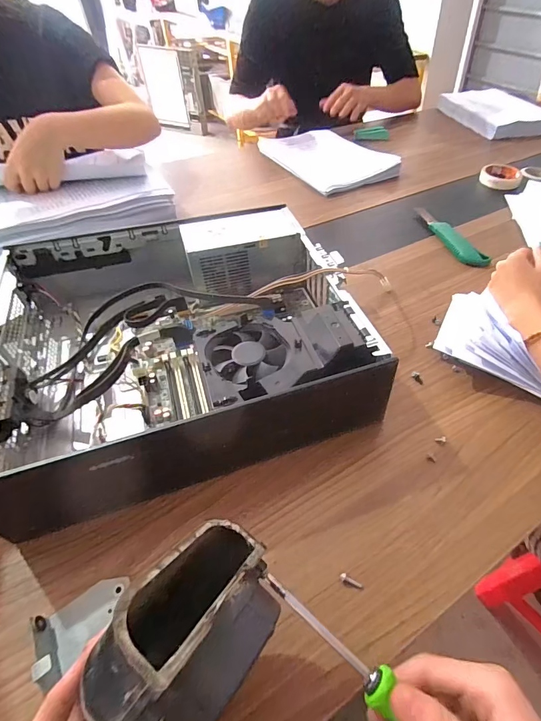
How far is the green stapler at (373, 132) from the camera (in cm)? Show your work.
Opposite edges: (353, 134), (388, 133)
True size across the view ≈ 9.3 cm
Size in the image = √((388 - 353)² + (134 - 133)²) = 35 px
Focal length ≈ 380 px
Depth = focal length × true size / size in the image = 380 × 9.3 / 35 = 101.0 cm
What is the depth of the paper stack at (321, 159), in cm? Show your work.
Opposite edges: (261, 139), (379, 182)
True size across the view ≈ 29.8 cm
Size in the image = √((379 - 261)² + (182 - 139)²) = 126 px
Depth = focal length × true size / size in the image = 380 × 29.8 / 126 = 89.9 cm
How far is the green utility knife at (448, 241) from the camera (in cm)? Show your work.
Opposite edges: (414, 210), (484, 267)
True size across the view ≈ 16.1 cm
Size in the image = √((484 - 414)² + (267 - 210)²) = 90 px
Depth = focal length × true size / size in the image = 380 × 16.1 / 90 = 68.0 cm
